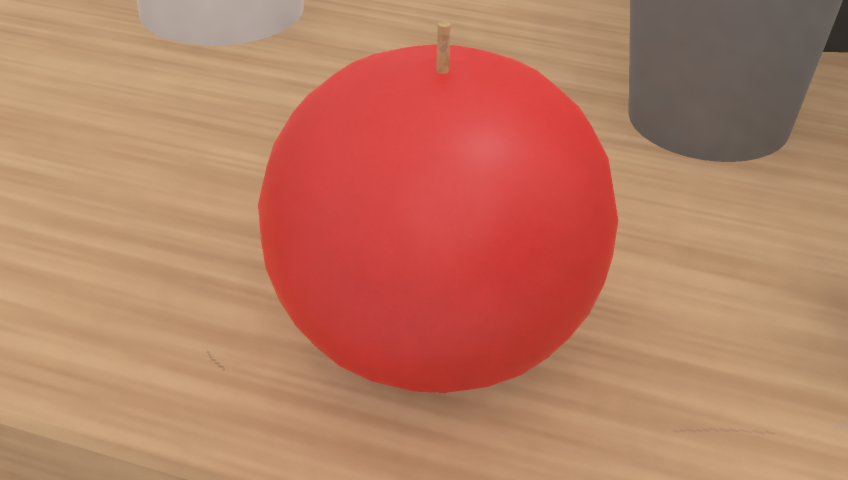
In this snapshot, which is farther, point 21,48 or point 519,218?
point 21,48

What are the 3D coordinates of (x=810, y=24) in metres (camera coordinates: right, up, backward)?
(0.106, 0.059, -0.307)

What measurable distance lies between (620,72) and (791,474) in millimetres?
179

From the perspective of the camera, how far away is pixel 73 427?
0.793 feet

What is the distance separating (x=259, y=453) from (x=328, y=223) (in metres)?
0.06

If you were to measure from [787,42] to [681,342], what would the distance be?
9.6 cm

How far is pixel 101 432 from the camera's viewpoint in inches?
9.48

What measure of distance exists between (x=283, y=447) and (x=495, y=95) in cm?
8.6

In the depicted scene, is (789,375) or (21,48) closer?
(789,375)

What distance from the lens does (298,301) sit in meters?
0.23

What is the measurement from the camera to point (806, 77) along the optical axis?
0.32 meters

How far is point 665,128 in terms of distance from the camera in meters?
0.34

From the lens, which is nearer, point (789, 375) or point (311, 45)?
point (789, 375)

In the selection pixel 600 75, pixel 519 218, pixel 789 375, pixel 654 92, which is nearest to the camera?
pixel 519 218

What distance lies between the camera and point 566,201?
216 mm

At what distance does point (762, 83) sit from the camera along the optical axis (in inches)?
12.45

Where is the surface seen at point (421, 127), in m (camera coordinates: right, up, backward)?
(0.000, 0.021, -0.213)

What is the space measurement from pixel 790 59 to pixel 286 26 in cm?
17.7

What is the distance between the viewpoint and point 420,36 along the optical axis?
1.308ft

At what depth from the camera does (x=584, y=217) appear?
0.22m

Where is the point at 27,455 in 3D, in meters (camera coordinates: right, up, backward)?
(-0.088, -0.048, -0.249)

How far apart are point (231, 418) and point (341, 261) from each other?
0.176ft

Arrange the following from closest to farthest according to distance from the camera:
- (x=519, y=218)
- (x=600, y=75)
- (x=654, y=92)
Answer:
(x=519, y=218) → (x=654, y=92) → (x=600, y=75)
